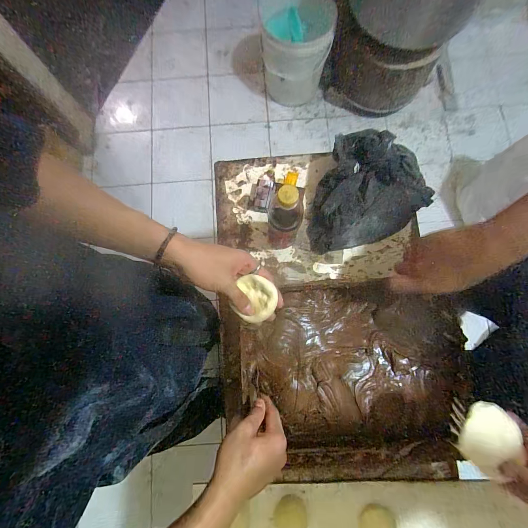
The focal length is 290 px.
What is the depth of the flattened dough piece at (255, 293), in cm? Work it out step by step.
Opposite edges: (255, 274), (255, 324)
True size ≈ 6.8 cm
Size in the image = 324 − 274 = 50 px
Depth = focal length × true size / size in the image = 290 × 6.8 / 50 = 39.4 cm
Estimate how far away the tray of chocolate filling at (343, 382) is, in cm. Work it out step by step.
Opposite edges: (223, 386), (469, 386)
True size ≈ 42.3 cm
Size in the image = 469 − 223 = 246 px
Depth = focal length × true size / size in the image = 290 × 42.3 / 246 = 49.9 cm
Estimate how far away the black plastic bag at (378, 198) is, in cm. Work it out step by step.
Opposite edges: (314, 194), (434, 194)
True size ≈ 22.7 cm
Size in the image = 434 − 314 = 120 px
Depth = focal length × true size / size in the image = 290 × 22.7 / 120 = 54.9 cm
